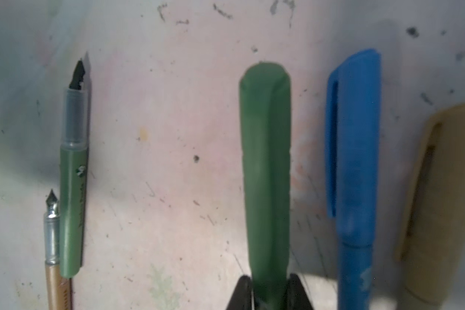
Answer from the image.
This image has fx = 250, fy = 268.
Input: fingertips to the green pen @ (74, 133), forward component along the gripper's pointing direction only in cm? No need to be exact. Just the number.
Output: 6
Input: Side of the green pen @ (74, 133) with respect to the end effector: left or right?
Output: left
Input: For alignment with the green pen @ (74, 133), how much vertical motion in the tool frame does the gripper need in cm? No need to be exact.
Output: up: 3
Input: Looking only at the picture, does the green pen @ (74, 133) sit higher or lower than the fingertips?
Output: higher
